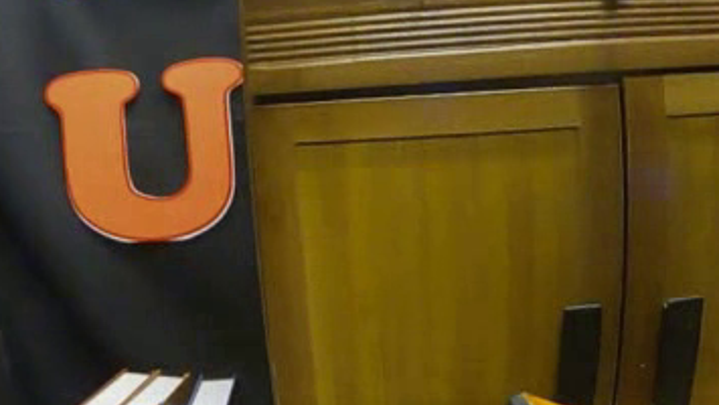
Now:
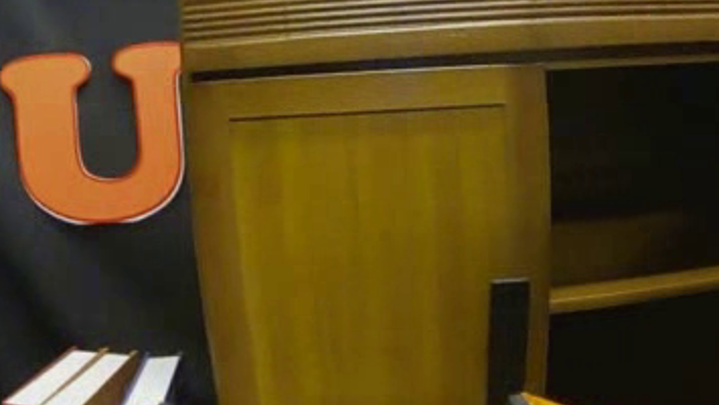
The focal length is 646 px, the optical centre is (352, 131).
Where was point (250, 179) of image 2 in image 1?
[316, 203]
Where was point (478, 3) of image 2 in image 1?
[549, 22]
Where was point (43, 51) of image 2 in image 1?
[90, 67]
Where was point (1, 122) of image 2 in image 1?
[47, 139]
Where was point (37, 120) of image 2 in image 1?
[84, 137]
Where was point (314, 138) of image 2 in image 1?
[383, 162]
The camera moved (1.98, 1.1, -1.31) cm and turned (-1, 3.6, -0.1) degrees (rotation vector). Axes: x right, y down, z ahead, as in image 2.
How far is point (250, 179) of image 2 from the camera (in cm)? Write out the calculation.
Match in image 1: (316, 203)
Lens distortion: too large to triangulate
Depth ≈ 46.0 cm
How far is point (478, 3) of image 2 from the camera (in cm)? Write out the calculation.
Match in image 1: (549, 22)
Lens distortion: too large to triangulate
Depth ≈ 44.5 cm
